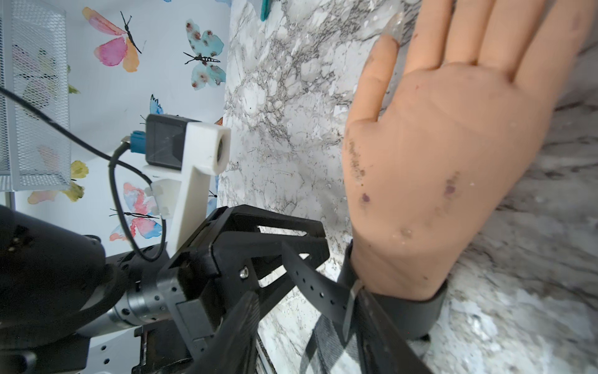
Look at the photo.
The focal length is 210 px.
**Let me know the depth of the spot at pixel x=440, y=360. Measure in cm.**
12.4 cm.

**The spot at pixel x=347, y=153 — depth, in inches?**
4.8 in.

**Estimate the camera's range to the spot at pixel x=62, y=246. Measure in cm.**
11.6 cm.

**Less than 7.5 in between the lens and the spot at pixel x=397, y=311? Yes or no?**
Yes.

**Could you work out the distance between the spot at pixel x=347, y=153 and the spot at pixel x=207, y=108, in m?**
0.591 m.

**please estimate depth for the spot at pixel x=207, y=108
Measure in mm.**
600 mm.

